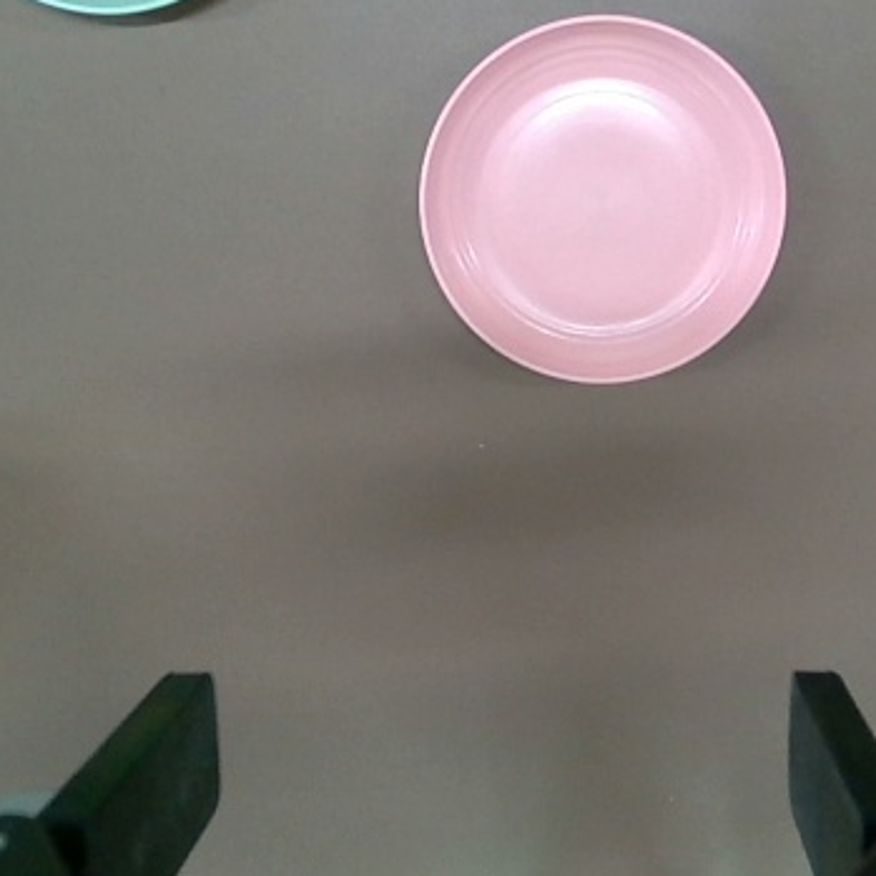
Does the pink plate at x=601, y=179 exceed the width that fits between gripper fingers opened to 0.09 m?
Yes
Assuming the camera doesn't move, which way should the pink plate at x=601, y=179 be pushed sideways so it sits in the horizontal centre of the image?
Left
